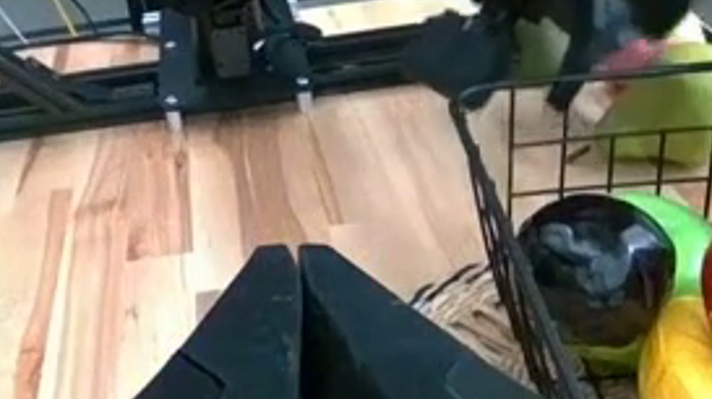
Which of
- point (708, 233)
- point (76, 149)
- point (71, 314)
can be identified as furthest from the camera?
point (76, 149)

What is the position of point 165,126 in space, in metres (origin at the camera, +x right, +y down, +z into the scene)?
(-0.155, -0.059, 0.668)

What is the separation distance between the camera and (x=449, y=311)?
18.99 inches

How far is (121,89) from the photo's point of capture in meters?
0.69

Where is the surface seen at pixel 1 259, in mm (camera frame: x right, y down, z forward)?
(-236, 41, 538)

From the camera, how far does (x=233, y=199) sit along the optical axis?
584 mm

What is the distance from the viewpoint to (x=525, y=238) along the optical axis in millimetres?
364

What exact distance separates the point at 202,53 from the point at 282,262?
60.5 cm

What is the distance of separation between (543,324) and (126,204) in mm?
349

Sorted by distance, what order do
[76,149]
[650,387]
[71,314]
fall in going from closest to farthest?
[650,387], [71,314], [76,149]

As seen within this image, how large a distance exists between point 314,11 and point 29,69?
301 millimetres

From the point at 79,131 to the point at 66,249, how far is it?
0.15m

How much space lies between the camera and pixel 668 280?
0.35 m

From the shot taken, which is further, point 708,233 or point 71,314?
point 71,314

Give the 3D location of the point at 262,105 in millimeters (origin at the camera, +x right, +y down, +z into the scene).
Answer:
(-78, -77, 681)

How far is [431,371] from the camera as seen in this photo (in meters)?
0.07

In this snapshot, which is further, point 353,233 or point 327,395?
point 353,233

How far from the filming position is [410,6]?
2.723ft

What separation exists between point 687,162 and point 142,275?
14.05 inches

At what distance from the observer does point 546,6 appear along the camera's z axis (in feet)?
1.74

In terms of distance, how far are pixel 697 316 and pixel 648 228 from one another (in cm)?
3.8

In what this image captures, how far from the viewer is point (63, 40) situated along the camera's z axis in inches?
31.65

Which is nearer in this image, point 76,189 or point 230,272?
point 230,272
